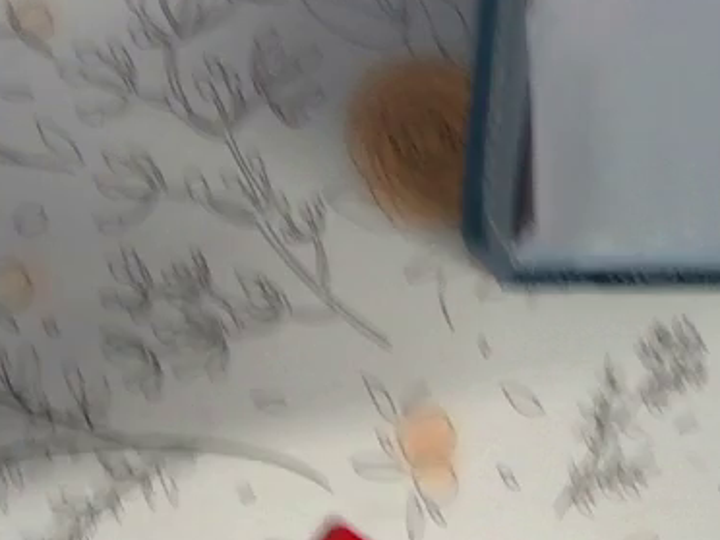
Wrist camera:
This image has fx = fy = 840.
What is the distance between the camera and the surface at (173,115)? Use inches. -> 6.9in
Pick the nearer of the surface at (64,380) and the surface at (583,16). -> the surface at (64,380)
Between the surface at (64,380) and the surface at (583,16), how far is it? Use inches. -> 5.4in
Camera distance of the surface at (30,204)? Use inches. -> 6.6in
what is distance of the surface at (287,146) to the camera
Use inches. -> 7.2in
Checking: how far is the surface at (357,502) from my camera right now? Use inches. -> 7.0in
